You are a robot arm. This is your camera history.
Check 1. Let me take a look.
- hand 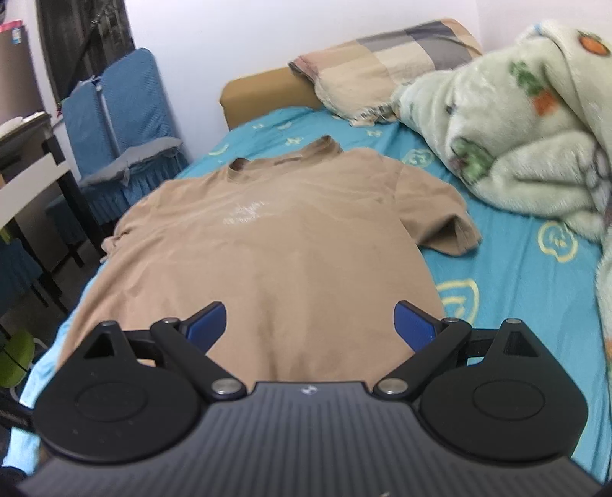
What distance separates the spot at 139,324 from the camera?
Approximately 27.3 cm

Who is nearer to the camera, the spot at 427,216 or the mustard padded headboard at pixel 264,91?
The spot at 427,216

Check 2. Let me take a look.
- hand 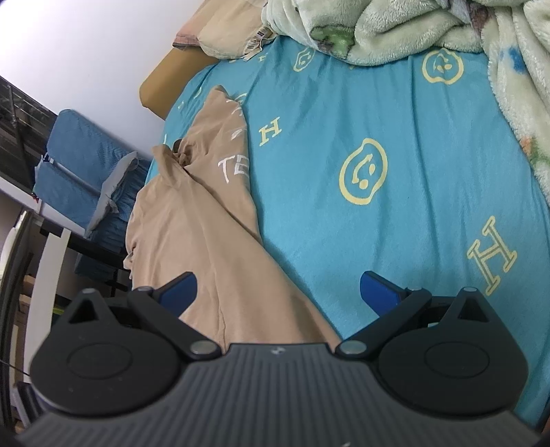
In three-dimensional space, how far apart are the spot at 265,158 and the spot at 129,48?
Approximately 105.6 cm

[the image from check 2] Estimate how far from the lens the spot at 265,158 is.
Approximately 36.8 cm

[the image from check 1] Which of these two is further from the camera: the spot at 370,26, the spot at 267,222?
The spot at 370,26

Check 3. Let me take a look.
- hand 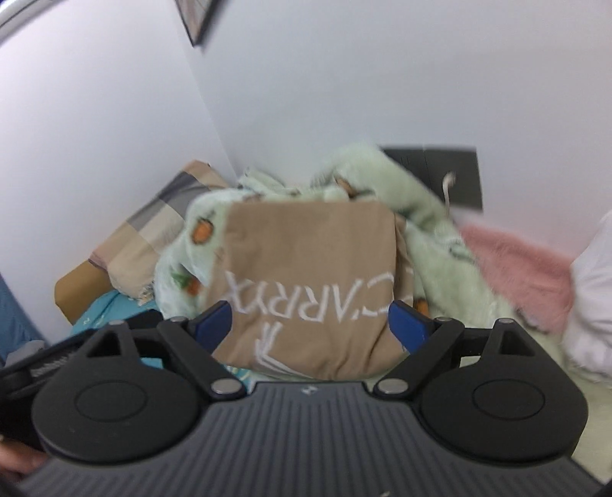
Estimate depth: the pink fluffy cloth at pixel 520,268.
Approximately 26.8 cm

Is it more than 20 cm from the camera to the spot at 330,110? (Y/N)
Y

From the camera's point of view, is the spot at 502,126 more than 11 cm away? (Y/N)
Y

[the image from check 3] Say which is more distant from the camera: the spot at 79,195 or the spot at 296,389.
The spot at 79,195

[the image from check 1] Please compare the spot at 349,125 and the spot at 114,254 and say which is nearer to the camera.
The spot at 114,254

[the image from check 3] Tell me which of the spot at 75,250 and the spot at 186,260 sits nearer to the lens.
The spot at 186,260

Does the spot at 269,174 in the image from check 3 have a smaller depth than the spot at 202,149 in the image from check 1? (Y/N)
Y

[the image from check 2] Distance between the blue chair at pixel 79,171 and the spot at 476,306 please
Approximately 171.6 cm

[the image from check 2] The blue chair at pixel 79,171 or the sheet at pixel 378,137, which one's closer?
The sheet

